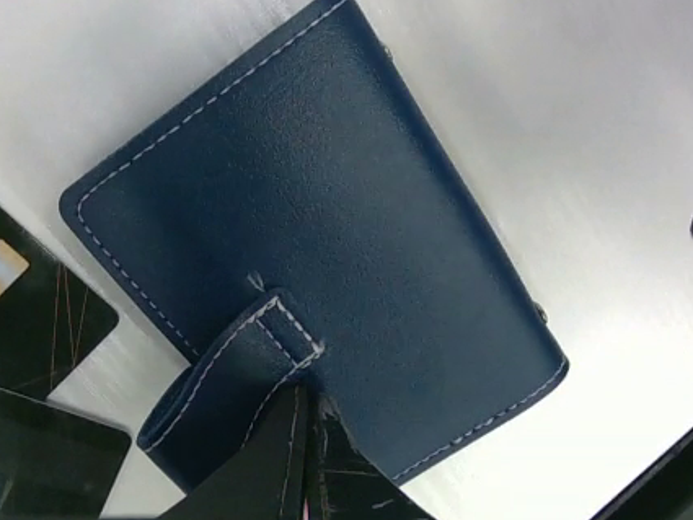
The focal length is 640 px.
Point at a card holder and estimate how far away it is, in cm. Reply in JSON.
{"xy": [289, 224], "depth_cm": 13.2}
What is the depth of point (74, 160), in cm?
13.8
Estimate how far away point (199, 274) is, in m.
0.132
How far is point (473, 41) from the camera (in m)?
0.156
